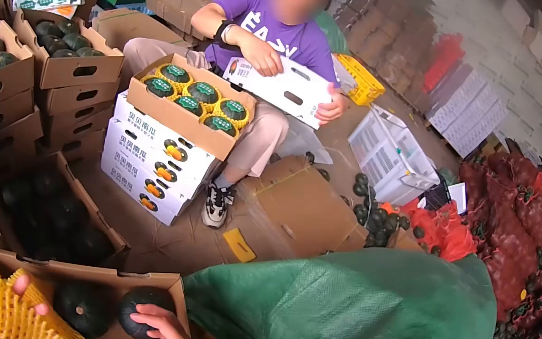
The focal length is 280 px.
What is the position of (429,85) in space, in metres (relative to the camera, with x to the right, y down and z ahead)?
(2.605, -1.282, 3.865)

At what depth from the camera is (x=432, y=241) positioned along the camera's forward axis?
1737 mm

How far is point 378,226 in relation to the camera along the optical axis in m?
1.514

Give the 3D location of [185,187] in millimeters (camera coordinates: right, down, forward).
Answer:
(-255, 57, 813)

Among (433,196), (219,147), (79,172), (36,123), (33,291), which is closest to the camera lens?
(33,291)

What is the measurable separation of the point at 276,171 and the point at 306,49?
56.2cm

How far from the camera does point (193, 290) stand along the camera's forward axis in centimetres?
58.1

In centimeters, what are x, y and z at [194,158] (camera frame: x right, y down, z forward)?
(-21.2, -3.0, 76.2)

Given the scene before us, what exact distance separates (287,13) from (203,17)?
28.8 cm

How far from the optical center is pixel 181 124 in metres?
0.710

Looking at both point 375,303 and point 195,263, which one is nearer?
point 375,303

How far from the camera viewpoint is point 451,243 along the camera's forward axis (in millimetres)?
1685

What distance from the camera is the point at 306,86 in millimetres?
790

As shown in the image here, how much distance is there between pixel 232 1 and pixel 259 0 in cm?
10.1

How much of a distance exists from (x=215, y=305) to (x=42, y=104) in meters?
0.633

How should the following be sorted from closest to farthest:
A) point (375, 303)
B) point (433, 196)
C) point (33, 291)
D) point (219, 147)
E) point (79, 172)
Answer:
1. point (33, 291)
2. point (375, 303)
3. point (219, 147)
4. point (79, 172)
5. point (433, 196)

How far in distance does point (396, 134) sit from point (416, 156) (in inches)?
9.18

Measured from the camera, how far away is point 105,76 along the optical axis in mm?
640

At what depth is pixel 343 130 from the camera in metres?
2.059

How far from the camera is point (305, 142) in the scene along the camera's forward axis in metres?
1.630

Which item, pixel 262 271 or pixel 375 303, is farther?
pixel 262 271

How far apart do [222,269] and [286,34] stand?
0.785m

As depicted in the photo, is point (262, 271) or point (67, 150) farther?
point (67, 150)
